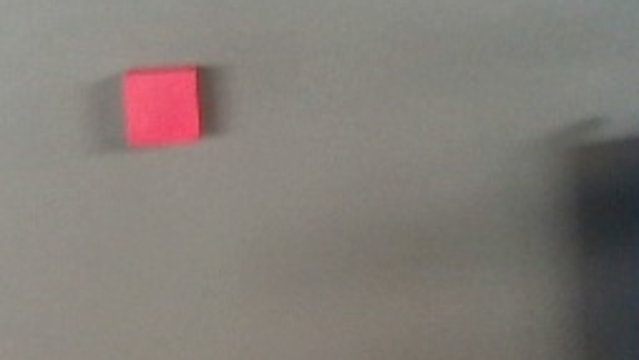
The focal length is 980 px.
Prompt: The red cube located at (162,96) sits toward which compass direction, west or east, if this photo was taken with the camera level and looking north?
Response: west

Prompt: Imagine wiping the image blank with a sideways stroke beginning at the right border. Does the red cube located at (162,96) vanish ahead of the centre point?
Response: no

